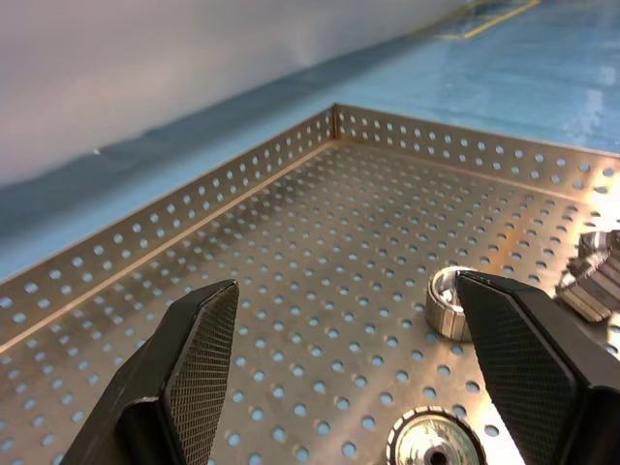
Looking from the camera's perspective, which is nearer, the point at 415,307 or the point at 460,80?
the point at 415,307

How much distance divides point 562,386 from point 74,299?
29.2 cm

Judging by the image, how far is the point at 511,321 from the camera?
0.078 meters

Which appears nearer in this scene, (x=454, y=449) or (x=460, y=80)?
(x=454, y=449)

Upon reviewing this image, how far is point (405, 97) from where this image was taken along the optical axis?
0.529 m

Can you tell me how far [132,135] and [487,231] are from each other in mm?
434

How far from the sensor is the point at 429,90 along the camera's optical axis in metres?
0.539

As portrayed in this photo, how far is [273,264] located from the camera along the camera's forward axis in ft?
0.903

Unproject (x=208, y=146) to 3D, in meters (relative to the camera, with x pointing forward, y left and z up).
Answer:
(0.466, 0.123, 0.111)

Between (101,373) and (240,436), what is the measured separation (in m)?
0.095

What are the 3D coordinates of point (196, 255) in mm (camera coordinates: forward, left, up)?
(289, 86, -14)

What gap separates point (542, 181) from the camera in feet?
1.039

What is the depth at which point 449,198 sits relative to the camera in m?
0.314

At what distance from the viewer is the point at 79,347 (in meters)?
0.233

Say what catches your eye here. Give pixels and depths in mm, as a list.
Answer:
- flanged roller (436,446): 150 mm

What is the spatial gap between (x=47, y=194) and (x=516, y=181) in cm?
46.4

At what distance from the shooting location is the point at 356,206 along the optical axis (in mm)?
319

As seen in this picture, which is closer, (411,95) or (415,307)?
(415,307)
